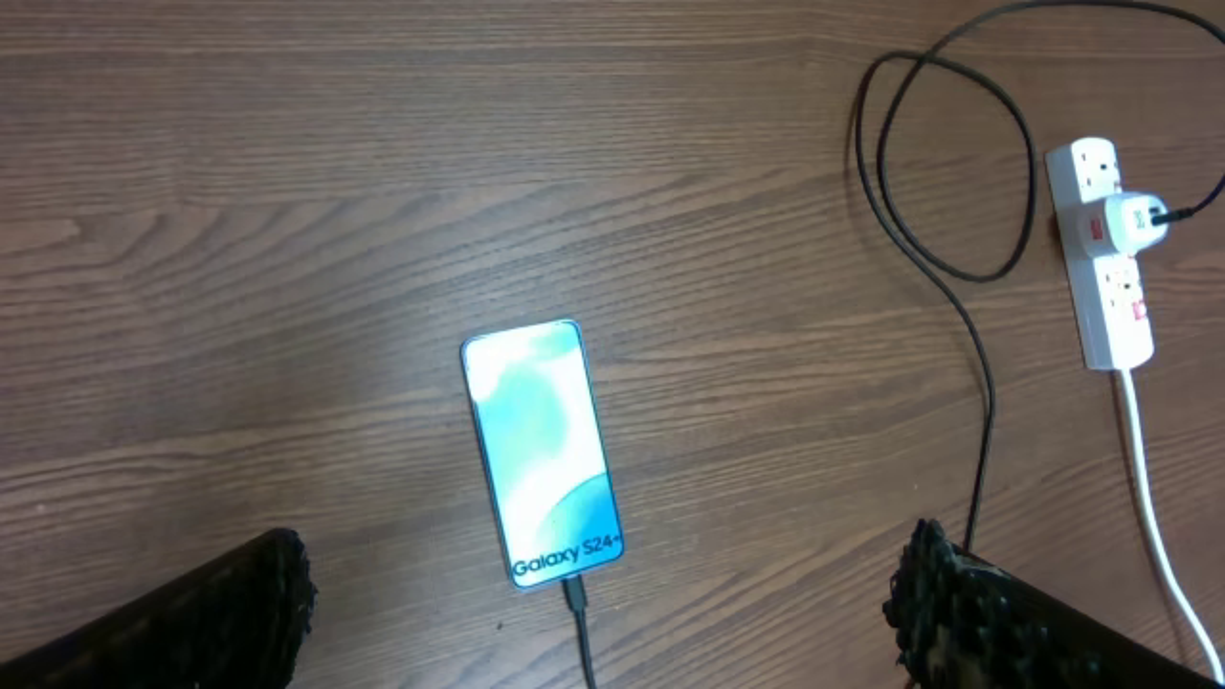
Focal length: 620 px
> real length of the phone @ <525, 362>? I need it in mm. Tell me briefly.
Lengthwise, the phone @ <525, 362> comes in at around 157 mm.
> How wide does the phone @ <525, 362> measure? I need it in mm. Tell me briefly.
For the phone @ <525, 362>, the width is 73 mm.
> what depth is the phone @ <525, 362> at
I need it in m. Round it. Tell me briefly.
The phone @ <525, 362> lies at roughly 0.39 m from the camera.
